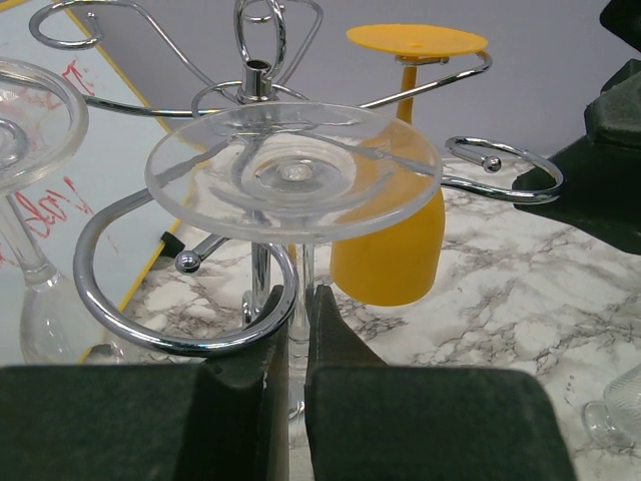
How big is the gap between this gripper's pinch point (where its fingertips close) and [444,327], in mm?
394

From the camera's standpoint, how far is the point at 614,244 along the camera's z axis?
6.60 inches

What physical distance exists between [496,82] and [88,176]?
64.5cm

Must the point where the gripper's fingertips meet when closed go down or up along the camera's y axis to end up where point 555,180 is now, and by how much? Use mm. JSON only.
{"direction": "up", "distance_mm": 45}

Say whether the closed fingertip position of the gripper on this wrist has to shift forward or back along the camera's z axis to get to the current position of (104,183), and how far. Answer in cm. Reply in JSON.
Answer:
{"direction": "forward", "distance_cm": 29.3}

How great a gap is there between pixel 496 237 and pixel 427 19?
347mm

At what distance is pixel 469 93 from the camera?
0.68m

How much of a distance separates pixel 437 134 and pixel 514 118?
0.520 ft

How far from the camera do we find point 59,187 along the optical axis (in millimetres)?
398

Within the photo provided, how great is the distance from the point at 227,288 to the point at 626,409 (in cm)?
44.7

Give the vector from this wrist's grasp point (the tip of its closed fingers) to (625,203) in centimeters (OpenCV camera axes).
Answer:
(12.6, -3.5, 0.4)

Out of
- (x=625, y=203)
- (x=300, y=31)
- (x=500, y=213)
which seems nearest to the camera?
(x=625, y=203)

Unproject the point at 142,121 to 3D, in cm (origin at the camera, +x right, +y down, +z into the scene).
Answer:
(-23.6, -16.1, 50.7)

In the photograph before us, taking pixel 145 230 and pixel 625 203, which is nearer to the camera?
pixel 625 203

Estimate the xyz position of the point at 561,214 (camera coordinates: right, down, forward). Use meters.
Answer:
(0.097, -0.012, 0.158)

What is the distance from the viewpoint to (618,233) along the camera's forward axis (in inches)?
6.31

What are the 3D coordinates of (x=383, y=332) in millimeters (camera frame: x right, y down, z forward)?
(73, 106, 482)

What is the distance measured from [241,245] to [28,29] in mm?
324

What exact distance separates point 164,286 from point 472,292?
409 millimetres

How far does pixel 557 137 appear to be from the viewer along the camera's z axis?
820 mm

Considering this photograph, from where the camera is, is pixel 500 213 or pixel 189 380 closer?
pixel 189 380

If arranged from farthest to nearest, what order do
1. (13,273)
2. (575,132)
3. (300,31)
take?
(575,132) → (300,31) → (13,273)

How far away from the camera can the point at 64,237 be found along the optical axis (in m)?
0.39

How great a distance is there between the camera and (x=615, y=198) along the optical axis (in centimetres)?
15.4

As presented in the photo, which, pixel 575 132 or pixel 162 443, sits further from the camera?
pixel 575 132

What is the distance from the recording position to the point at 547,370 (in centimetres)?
47.7

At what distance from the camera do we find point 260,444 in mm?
60
